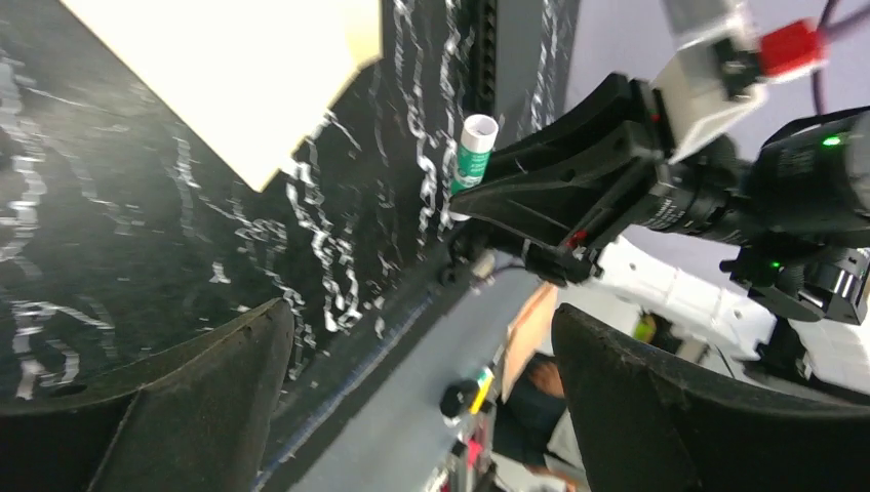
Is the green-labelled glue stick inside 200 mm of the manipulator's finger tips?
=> Yes
